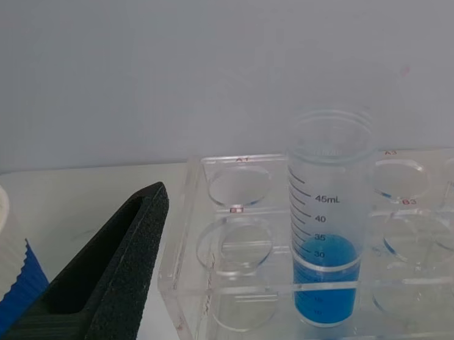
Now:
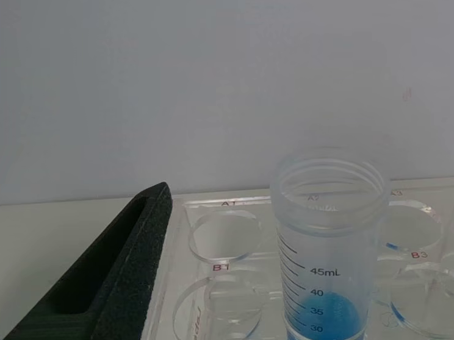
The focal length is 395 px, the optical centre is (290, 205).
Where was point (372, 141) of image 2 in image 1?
[367, 106]
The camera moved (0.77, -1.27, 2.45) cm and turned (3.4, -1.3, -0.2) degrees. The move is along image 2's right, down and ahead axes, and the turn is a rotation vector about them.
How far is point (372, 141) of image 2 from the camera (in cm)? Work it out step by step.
Match in image 1: (367, 106)
Lens distortion: small
Without the rotation = (367, 106) rotated by (-3.4, 1.3, 0.2) degrees = (376, 130)
Shift in y = 130 - 141 = -11 px
Pixels from centre = 130 - 205 = -75 px
Depth = (focal length * move down - pixels from centre * move ahead) / shift = (395 * (-1.27) - (-75) * 2.45) / (-11) = (-501.65 - (-183.75)) / (-11) = -317.9 / (-11) = 28.9 cm
